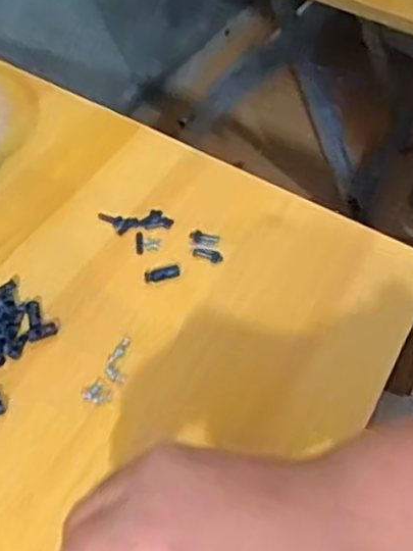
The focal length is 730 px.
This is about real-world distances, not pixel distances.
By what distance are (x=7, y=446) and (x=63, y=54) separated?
25.33 inches

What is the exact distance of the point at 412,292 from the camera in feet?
1.602

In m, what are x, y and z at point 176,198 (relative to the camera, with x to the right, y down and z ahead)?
(-0.021, -0.055, 0.516)

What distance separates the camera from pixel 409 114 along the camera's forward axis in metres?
1.092

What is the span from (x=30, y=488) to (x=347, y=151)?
86.8 centimetres

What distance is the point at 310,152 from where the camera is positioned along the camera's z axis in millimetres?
1180

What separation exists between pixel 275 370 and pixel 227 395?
0.111ft

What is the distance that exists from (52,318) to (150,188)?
0.409ft

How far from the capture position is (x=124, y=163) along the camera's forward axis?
536 millimetres

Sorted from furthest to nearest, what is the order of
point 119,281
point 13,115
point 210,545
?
point 13,115
point 119,281
point 210,545

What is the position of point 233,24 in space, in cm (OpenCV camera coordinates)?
(4.6, -43.5, 123.4)

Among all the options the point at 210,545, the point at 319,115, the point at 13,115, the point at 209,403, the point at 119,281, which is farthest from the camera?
the point at 319,115

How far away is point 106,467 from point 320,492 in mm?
151

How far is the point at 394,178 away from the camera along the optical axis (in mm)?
1124

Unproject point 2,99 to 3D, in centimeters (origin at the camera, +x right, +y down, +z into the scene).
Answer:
(-15.5, -13.4, 53.8)

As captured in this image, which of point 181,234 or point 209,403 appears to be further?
point 181,234

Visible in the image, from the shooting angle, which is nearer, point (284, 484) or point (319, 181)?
point (284, 484)

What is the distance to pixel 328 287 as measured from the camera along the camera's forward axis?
0.487 metres

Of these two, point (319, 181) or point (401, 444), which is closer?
point (401, 444)

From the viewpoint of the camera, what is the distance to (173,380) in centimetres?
43.6

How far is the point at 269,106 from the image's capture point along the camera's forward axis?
116.0cm

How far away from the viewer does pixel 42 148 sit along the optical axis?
53.7 cm

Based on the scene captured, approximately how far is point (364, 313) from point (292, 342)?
5.4 cm
